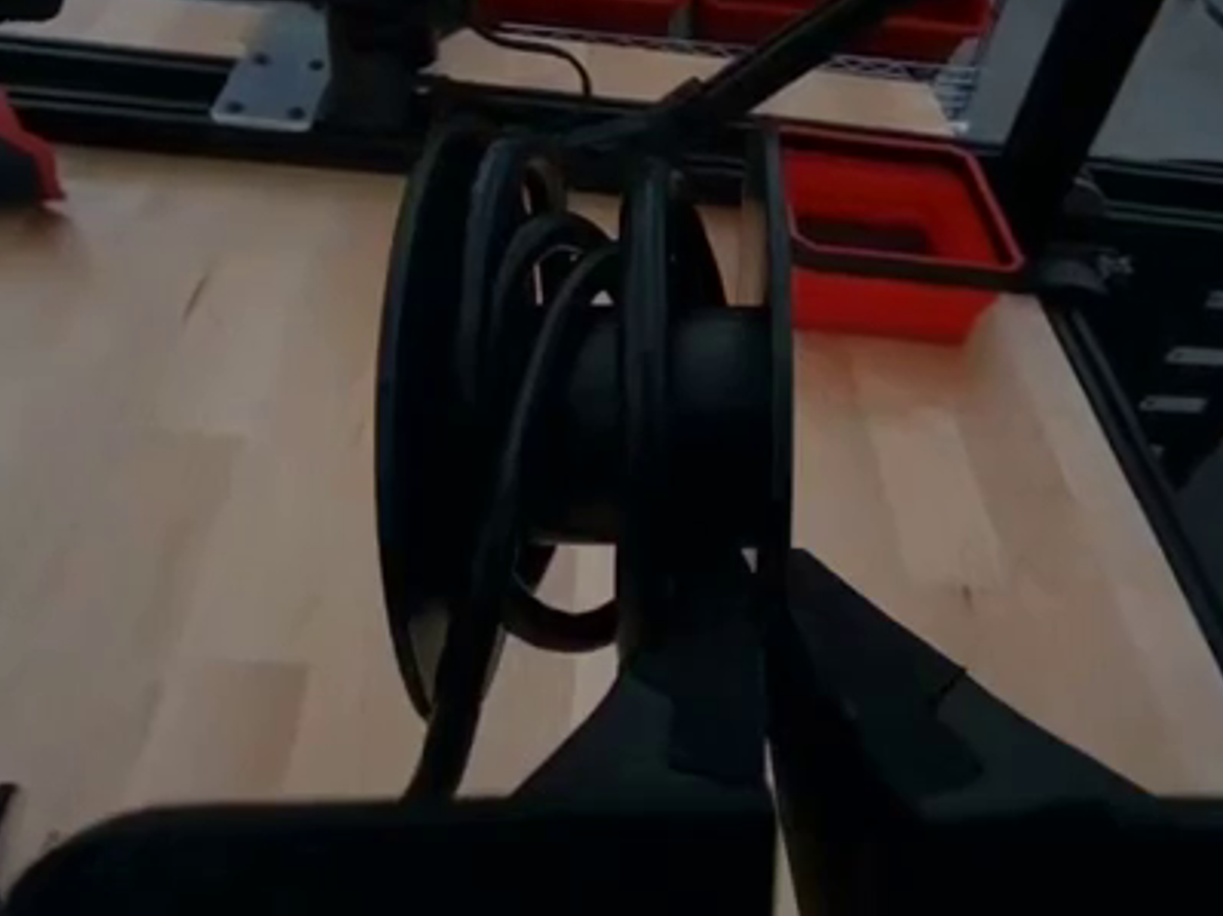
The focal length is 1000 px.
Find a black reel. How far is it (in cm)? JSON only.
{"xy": [583, 384], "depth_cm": 11.6}
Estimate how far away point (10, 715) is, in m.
0.296
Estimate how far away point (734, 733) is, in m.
0.066
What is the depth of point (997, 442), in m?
0.450
